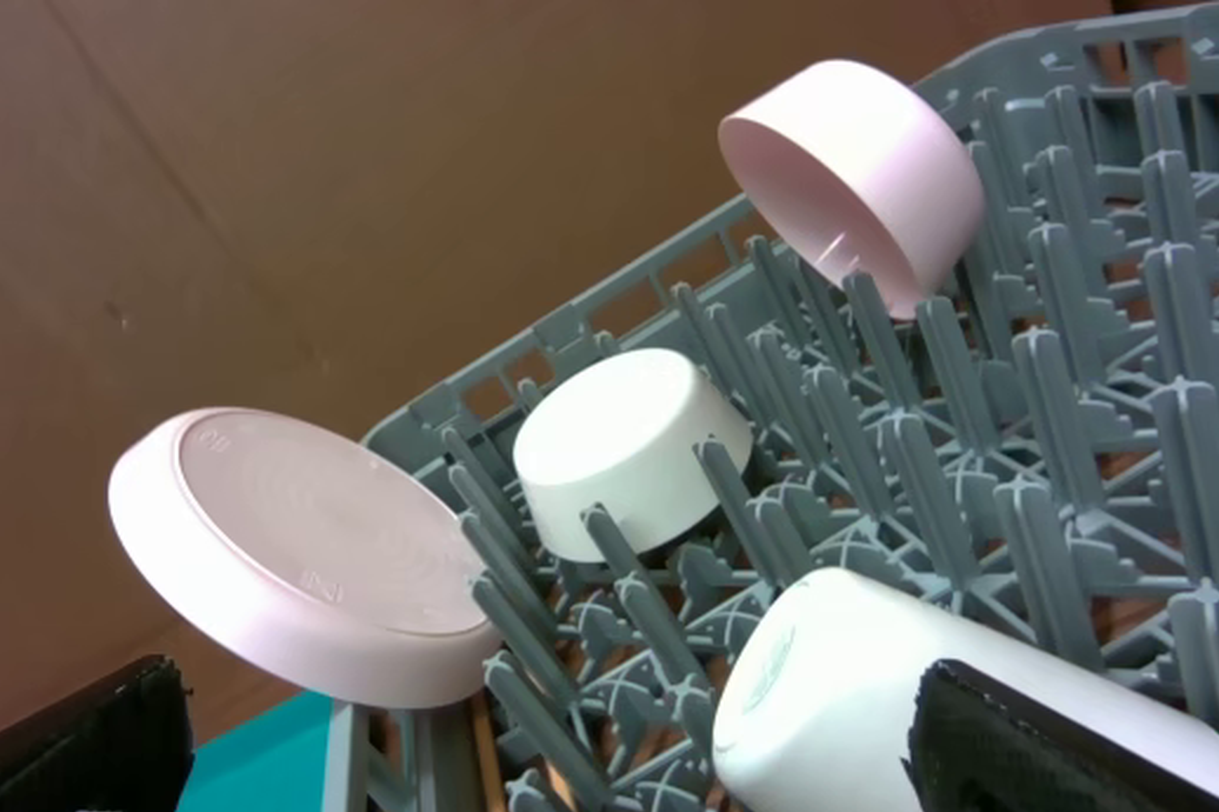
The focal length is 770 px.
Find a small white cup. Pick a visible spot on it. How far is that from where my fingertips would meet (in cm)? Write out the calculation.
Where the fingertips would meet: pixel (546, 701), depth ≈ 9.5 cm
Small white cup: pixel (846, 156), depth ≈ 27.9 cm
Forward = object depth - fingertip depth = 27.9 - 9.5 = 18.4 cm
Right of the fingertips ≈ 10.9 cm
Down from the fingertips ≈ -13.2 cm
Distance = √(forward² + right² + down²) = √(18.4² + 10.9² + (-13.2)²) = 25.1 cm
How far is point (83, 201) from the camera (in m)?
0.54
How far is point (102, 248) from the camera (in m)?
0.55
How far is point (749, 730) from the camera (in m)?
0.16
